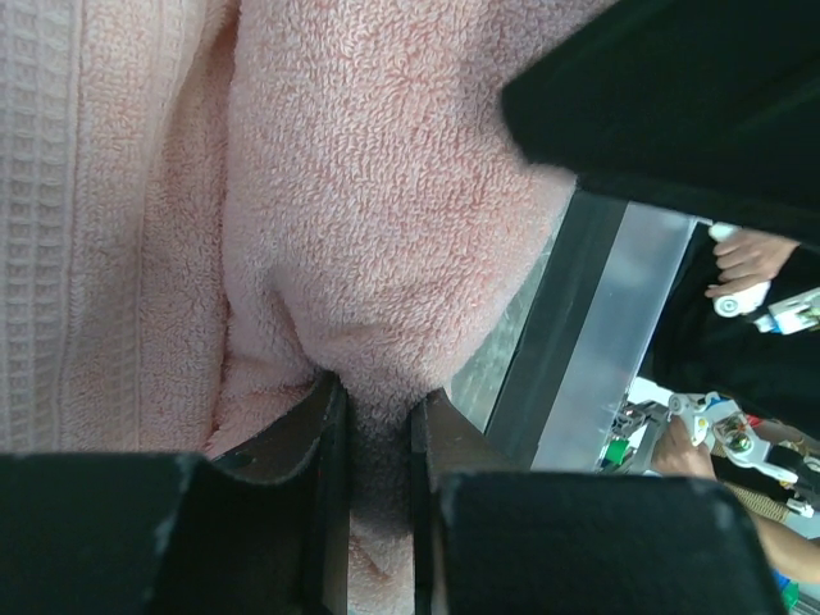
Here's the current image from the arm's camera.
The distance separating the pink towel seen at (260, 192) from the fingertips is 6.5 cm.
